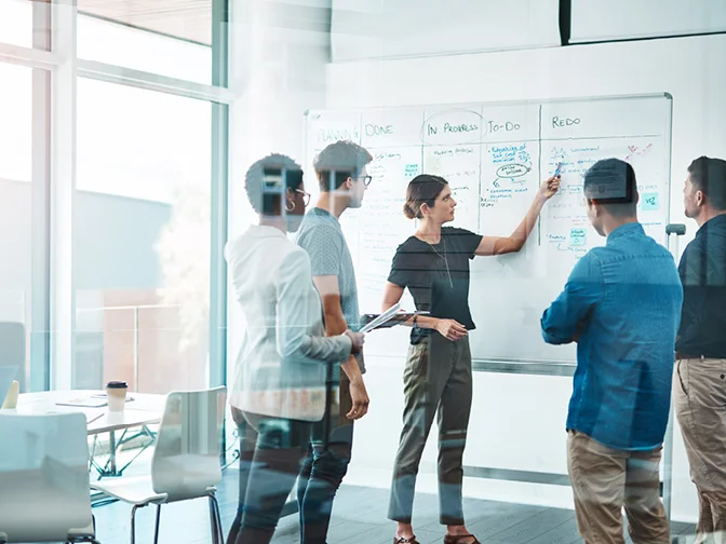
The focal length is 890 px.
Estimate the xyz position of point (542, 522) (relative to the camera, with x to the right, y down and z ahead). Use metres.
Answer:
(0.69, 0.97, 3.45)

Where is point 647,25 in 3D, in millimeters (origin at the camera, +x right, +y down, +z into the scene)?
(1107, -960, 3503)

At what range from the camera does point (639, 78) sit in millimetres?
3451

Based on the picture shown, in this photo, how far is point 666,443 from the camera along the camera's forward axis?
3417mm

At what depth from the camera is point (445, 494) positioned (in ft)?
11.7

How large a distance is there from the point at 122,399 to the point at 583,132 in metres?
1.95

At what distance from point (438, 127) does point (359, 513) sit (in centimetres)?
152

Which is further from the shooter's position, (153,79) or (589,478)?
(153,79)

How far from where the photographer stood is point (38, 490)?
2560mm

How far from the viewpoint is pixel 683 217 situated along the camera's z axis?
3.42 metres

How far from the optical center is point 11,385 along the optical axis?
3.08 metres

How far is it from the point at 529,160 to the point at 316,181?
811 millimetres

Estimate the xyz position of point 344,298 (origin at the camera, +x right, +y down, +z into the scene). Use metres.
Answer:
(-0.07, 0.10, 3.28)

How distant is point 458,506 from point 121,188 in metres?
1.80

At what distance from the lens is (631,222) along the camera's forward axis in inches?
114

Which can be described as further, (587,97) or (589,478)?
(587,97)

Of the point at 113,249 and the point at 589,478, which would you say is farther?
the point at 113,249

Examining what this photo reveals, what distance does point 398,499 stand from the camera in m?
3.54

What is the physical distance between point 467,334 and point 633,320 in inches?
32.7

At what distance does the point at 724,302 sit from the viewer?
3.40 metres

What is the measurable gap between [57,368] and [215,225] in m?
0.80
